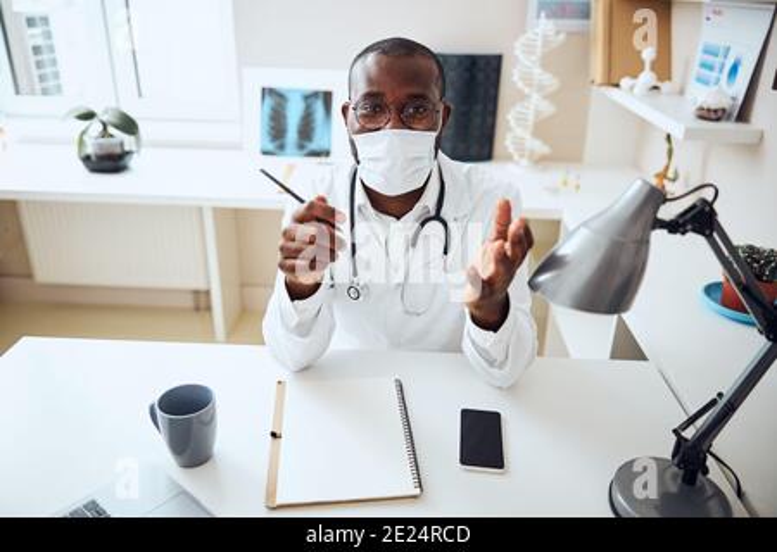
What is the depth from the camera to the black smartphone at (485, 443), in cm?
99.0
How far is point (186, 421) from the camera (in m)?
0.93
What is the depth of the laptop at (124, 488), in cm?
87.8
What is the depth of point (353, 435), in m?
0.98
